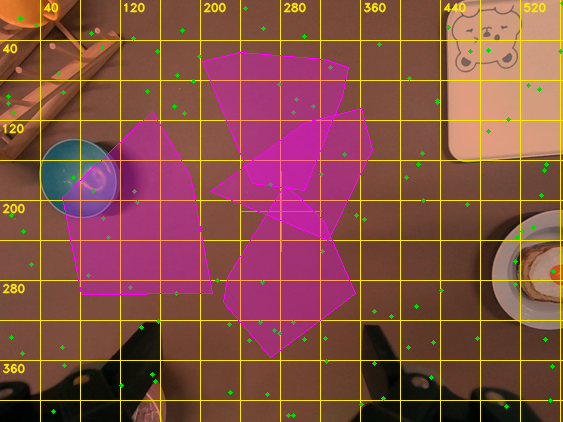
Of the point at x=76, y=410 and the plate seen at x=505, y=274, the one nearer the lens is the point at x=76, y=410.
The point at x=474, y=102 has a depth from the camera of 589 millimetres.
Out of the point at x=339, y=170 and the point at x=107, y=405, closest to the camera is the point at x=107, y=405.
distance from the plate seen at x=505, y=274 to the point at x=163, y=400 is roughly 675 millimetres
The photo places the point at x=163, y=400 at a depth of 646 millimetres.
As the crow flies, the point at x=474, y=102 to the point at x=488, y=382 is 537 millimetres.
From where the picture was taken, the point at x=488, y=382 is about 665 millimetres away.
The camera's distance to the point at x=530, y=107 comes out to 588 millimetres.
